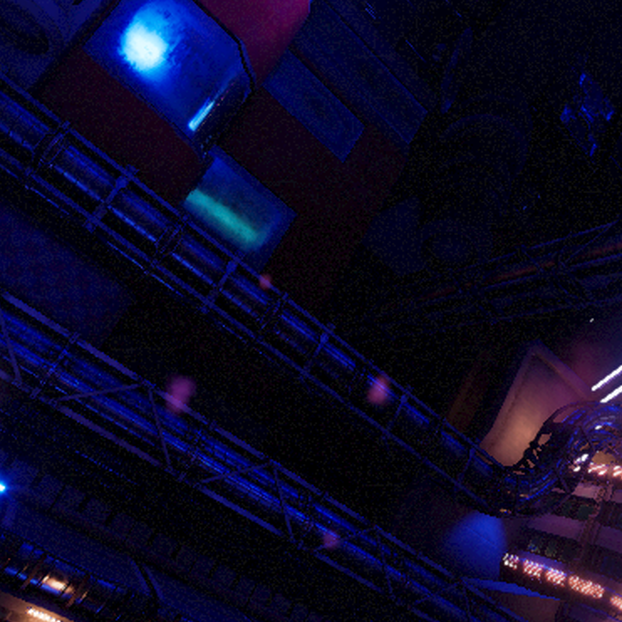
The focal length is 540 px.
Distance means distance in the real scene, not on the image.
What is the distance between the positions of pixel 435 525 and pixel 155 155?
1061 inches

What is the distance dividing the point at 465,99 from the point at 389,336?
24.8 metres

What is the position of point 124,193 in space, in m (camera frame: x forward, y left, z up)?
(20.69, 6.98, 4.19)

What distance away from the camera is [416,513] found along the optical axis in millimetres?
32885

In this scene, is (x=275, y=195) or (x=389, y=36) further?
(x=389, y=36)

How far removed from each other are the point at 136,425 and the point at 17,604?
256 inches

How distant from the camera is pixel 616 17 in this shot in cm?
6259

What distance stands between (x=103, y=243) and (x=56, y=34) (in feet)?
23.5

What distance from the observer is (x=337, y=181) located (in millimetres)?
37029

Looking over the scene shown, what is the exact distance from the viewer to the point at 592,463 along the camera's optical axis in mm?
35403

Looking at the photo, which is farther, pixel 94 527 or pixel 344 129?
pixel 344 129

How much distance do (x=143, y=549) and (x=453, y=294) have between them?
2091 centimetres

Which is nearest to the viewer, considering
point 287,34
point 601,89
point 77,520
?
point 77,520

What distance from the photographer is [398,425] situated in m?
25.3

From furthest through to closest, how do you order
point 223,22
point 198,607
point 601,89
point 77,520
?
point 601,89, point 223,22, point 77,520, point 198,607

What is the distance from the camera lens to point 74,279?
20.4 metres

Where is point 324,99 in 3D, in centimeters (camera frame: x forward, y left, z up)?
(3781, -79, 1342)

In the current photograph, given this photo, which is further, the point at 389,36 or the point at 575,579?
the point at 389,36

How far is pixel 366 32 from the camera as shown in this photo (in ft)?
132

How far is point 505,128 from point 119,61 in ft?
111

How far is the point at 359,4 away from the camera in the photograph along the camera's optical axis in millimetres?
57275

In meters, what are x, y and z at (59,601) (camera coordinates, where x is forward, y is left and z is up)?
(16.47, 8.47, -9.76)

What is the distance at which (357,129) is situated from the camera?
38.7 m
